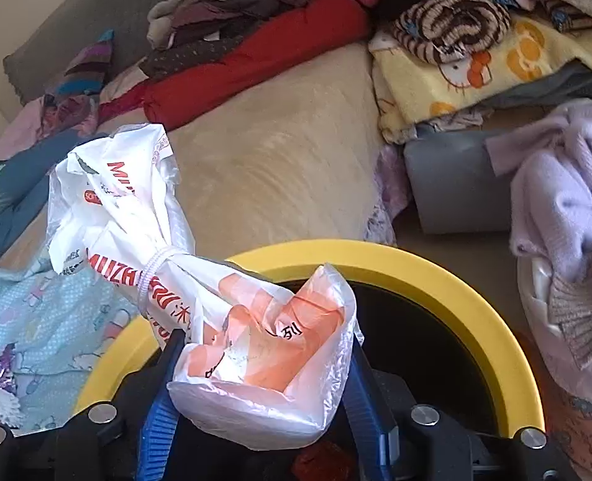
the surface at (490, 288) ↔ the surface at (469, 103) distance - 33.9 centimeters
farthest of the surface at (469, 103) and the surface at (320, 260) - the surface at (469, 103)
the surface at (461, 225) to the surface at (320, 260) dist - 57.4 centimeters
line length the surface at (271, 293) to the surface at (16, 329) - 51.0 centimeters
depth difference (the surface at (461, 225) farther than the surface at (277, 266)) - 46.5 centimeters
